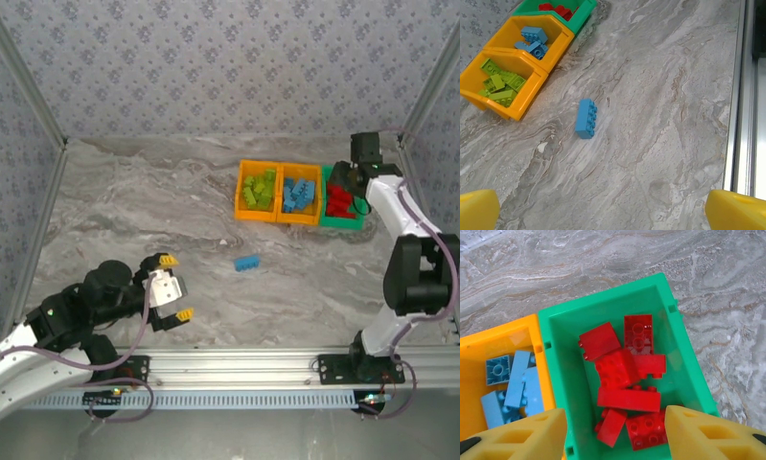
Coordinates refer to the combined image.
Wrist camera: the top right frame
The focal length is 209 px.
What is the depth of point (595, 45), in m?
0.484
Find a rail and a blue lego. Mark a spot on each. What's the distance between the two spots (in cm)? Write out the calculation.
Rail: pixel (745, 101), depth ≈ 31.0 cm
Blue lego: pixel (586, 118), depth ≈ 34.7 cm
Gap in the image plane ≈ 24.2 cm
Depth gap = 34.7 - 31.0 = 3.7 cm
Total distance = √(gap in the image plane² + depth gap²) = √(24.2² + 3.7²) = 24.5 cm
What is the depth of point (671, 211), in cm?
26.7
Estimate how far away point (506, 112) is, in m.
0.390
